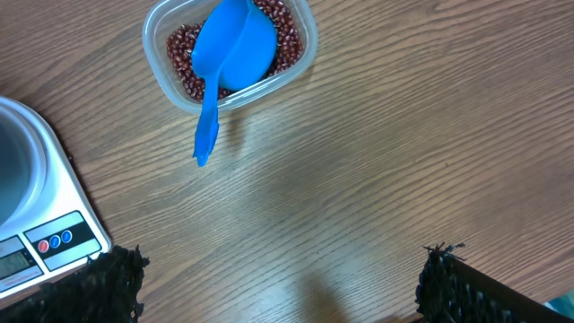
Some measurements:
Work out how far the gripper fingertips are from the blue scoop @ x=236, y=44. (Unit: inches) Return JSON. Answer: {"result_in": 8.3}
How far apart sideways are the gripper tips and the scale @ x=52, y=233, and in what direction? (Unit: inches) Return JSON. Positive means right. Answer: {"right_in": -10.6}
What's the along-axis gap between the gripper tips and the scale @ x=52, y=233? (Unit: inches) Return JSON. Answer: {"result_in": 7.6}
To aim at the bowl @ x=182, y=14, where should the TCP go, across and up or down? (Unit: inches) Return JSON. Use signs: + is right and up. Answer: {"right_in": -4.1, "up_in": 3.3}
Compute the distance along the gripper's forward axis from the finger tips to the bowl @ x=182, y=14. (Unit: inches) Return JSON. Answer: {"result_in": 9.9}
